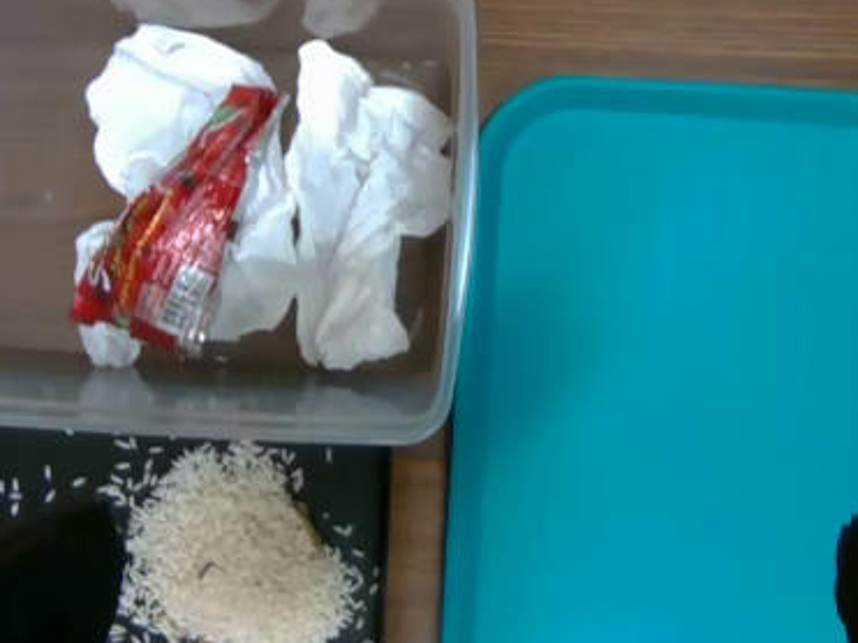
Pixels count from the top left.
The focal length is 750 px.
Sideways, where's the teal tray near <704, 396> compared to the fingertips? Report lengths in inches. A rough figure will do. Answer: Right by 4 inches
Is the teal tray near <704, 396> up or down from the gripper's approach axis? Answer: Down
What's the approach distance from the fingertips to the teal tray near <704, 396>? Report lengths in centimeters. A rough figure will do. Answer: About 24 centimeters
